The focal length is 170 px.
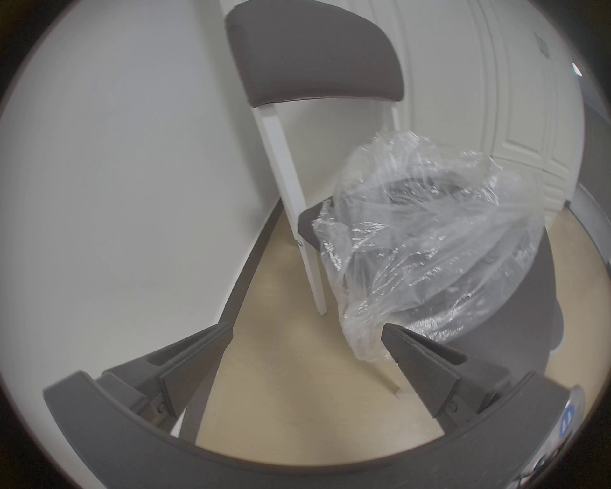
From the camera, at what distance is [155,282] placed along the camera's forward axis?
0.332m

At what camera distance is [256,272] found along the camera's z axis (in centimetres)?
79.9

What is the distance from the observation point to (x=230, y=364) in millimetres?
484

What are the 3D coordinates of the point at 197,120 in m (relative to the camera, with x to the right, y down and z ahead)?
(-0.390, -0.455, 0.442)

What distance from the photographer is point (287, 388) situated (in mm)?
406

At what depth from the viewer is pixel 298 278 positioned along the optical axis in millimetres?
720

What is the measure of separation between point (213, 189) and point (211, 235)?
176 mm

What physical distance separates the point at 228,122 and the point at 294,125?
1.364ft

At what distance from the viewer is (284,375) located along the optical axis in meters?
0.440

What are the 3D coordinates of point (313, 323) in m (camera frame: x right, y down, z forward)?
(0.031, 0.277, 0.552)

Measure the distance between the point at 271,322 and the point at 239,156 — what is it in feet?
2.458

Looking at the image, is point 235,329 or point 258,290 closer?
point 235,329

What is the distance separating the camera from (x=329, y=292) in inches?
24.52

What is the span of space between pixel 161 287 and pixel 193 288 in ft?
0.361

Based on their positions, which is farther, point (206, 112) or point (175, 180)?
point (206, 112)

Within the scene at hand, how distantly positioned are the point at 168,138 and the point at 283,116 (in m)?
0.356

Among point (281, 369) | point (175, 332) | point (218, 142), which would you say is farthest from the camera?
point (218, 142)

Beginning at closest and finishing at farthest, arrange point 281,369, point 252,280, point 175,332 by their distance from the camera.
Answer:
point 175,332, point 281,369, point 252,280

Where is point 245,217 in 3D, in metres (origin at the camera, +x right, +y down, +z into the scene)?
(-0.289, -0.133, 0.764)

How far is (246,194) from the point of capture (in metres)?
0.779

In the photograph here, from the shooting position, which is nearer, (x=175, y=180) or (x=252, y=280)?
(x=175, y=180)

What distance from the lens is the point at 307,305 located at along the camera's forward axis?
2.003ft

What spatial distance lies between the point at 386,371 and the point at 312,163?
0.689m
